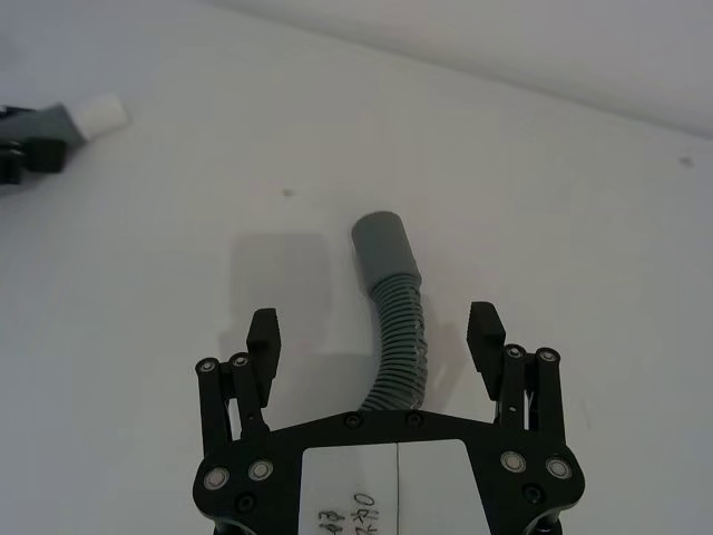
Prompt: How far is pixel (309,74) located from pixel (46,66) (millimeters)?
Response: 164

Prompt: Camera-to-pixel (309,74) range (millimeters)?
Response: 286

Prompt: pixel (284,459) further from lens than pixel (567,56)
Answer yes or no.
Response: no

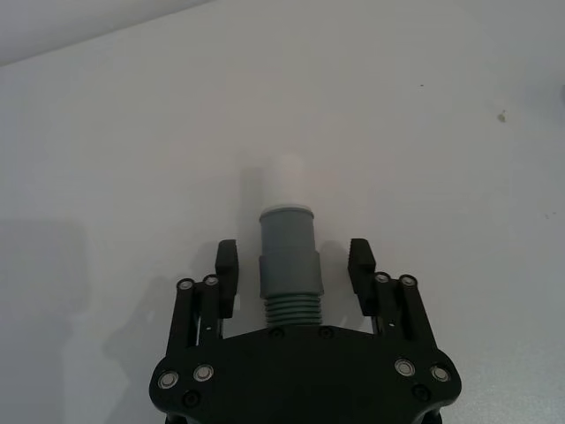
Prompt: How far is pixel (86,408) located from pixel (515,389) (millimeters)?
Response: 177

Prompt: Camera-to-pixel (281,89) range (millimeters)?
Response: 193

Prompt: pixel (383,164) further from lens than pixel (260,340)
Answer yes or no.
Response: yes

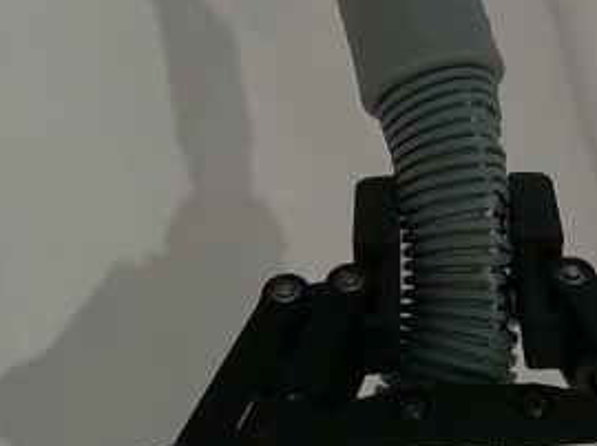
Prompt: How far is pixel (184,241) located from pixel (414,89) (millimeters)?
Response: 111

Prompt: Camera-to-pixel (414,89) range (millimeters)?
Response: 164

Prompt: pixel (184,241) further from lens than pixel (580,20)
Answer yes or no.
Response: no

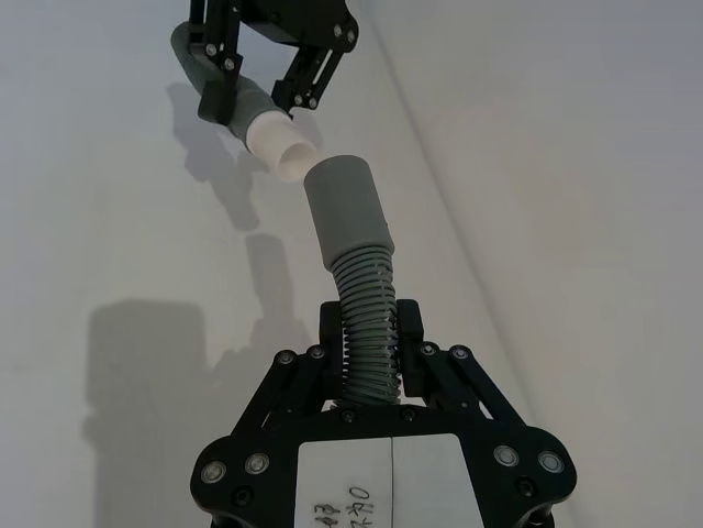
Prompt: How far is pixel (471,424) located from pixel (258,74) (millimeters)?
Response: 391

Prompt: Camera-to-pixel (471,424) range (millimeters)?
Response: 113

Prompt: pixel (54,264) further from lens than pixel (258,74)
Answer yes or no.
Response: no

